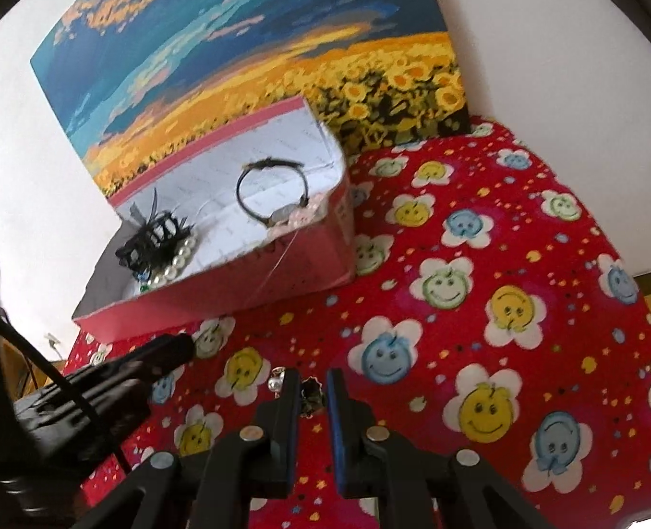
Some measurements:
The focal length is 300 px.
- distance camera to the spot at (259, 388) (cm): 15
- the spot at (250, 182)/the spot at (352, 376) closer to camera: spot at (352, 376)
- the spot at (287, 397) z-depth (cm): 9
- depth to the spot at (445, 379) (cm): 12
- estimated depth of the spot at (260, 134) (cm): 26
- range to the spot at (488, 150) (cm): 24
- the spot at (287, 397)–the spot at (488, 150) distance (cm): 28
